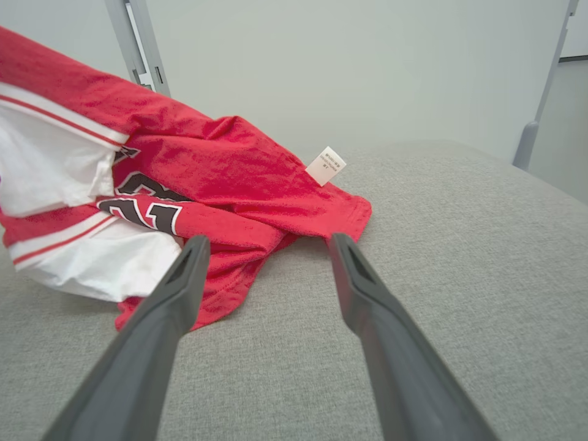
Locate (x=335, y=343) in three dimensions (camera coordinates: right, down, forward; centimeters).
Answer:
(2.8, 8.3, 20.7)

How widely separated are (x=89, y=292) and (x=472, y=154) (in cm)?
50.4

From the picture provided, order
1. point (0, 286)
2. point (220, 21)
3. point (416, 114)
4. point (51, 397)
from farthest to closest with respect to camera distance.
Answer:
point (416, 114)
point (220, 21)
point (0, 286)
point (51, 397)

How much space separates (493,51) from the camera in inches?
30.38

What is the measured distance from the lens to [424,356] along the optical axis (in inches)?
2.66

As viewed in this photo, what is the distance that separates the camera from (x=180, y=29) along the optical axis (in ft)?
2.01

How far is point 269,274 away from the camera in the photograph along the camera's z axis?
0.26 meters

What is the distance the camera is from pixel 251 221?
24.5 cm

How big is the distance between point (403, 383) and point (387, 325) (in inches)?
0.55

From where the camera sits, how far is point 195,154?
8.89 inches

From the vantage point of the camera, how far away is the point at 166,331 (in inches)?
2.79

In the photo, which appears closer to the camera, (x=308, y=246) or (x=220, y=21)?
(x=308, y=246)

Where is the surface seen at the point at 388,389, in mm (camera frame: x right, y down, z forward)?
(20, 36, 66)

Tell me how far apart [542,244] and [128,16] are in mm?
784

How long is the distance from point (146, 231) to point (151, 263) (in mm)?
25

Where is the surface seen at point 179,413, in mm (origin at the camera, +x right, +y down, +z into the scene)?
(-68, 116, 173)

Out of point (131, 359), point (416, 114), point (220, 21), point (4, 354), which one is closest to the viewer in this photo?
point (131, 359)

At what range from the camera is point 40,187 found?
7.37 inches

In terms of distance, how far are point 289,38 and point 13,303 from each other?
68.4cm

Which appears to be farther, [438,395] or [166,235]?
[166,235]

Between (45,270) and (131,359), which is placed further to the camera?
(45,270)

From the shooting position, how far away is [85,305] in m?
0.23

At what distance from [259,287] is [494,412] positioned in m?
0.16
